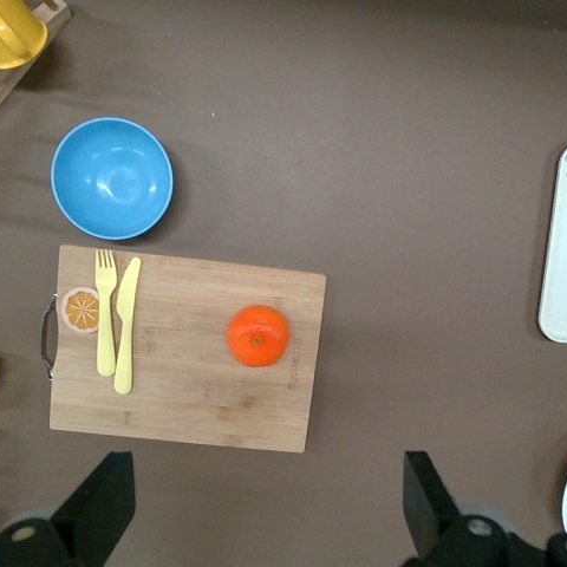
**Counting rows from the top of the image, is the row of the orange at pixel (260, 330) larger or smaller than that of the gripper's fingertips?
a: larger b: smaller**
b: smaller

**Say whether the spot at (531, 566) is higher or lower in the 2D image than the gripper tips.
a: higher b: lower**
b: lower

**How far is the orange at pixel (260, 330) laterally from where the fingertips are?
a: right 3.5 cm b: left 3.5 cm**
b: left 3.5 cm

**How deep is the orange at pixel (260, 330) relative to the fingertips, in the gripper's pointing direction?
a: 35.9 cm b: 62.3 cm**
a: 35.9 cm

